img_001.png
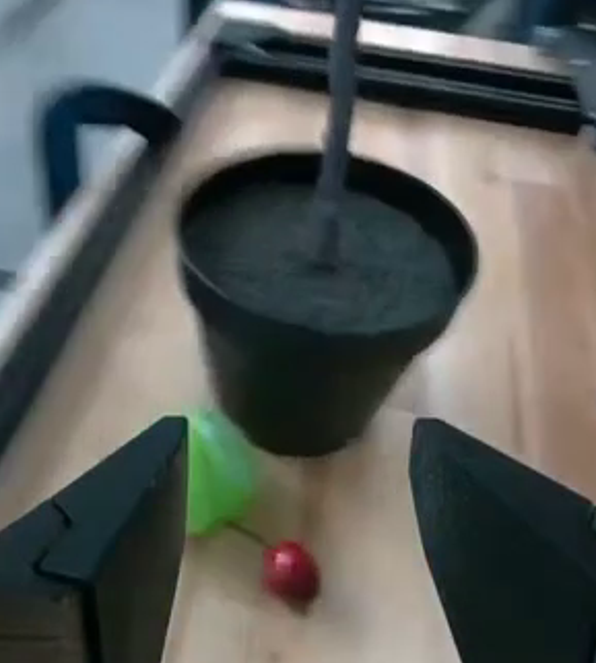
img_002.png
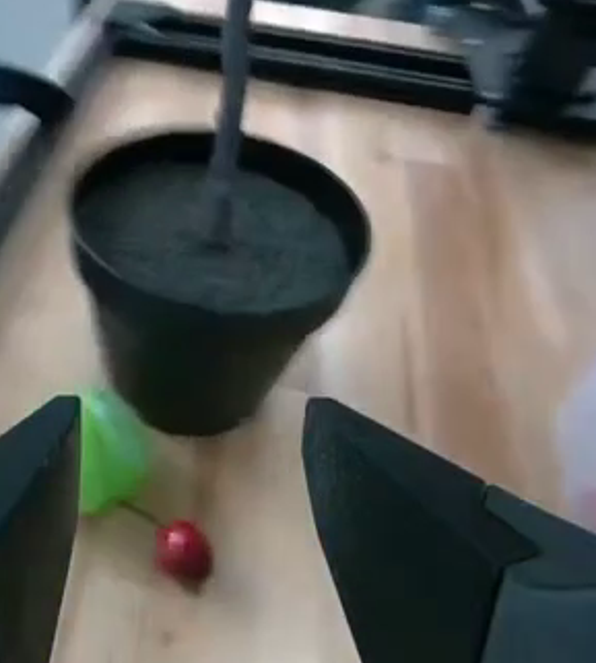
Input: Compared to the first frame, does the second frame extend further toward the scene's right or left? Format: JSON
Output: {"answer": "right"}
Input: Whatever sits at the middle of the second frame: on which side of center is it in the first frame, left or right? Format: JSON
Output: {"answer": "right"}
